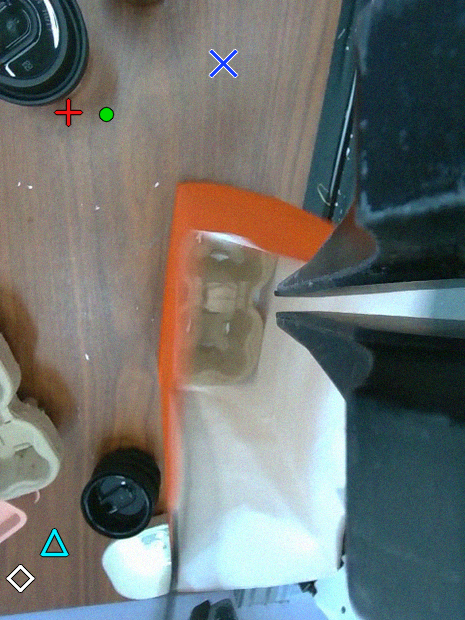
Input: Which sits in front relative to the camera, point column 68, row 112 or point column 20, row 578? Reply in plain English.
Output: Point column 68, row 112 is the nearer one.
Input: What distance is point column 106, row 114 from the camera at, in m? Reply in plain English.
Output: It's roughly 0.360 m from the lens.
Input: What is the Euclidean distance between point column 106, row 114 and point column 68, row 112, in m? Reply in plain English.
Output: Straight line: 0.034 m.
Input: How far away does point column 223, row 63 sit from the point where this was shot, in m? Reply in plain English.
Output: Estimated at 0.363 m.
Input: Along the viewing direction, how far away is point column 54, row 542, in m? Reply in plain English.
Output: 0.543 m or so.
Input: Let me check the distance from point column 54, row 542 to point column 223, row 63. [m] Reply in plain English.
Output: 0.653 m or so.
